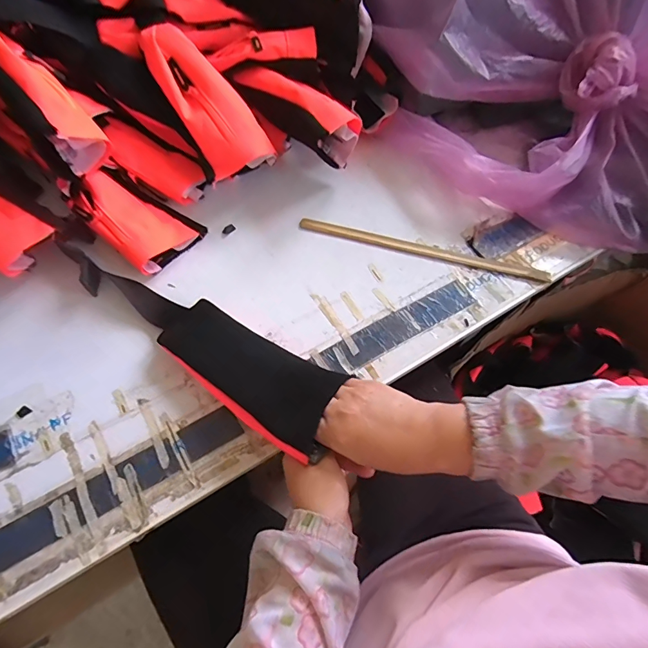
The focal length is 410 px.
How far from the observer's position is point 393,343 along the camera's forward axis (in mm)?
500

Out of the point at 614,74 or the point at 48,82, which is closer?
the point at 48,82

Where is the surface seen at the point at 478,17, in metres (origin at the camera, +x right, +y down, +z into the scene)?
(0.206, -0.408, 0.548)

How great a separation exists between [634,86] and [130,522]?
781mm

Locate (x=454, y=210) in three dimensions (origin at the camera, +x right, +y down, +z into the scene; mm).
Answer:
(193, -167, 608)

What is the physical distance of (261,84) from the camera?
1.838ft

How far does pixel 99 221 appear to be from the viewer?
0.510 metres

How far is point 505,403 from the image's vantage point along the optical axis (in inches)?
13.16

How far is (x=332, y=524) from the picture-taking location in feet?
1.141

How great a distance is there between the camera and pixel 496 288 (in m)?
0.542

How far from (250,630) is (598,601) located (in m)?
0.229

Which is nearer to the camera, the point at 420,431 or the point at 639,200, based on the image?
the point at 420,431

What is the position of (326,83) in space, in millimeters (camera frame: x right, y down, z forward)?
(3, -359, 613)

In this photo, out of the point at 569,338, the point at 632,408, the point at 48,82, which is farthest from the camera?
the point at 569,338

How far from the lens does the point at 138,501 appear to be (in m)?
0.414

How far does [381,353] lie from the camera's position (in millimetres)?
494

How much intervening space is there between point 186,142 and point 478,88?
1.359 ft

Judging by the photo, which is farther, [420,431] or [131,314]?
[131,314]

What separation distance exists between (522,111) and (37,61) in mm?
675

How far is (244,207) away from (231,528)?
437mm

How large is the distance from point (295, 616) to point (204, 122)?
53.4 centimetres

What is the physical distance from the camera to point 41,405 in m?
0.451

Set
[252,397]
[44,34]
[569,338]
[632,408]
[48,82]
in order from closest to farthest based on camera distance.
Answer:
[632,408], [252,397], [48,82], [44,34], [569,338]
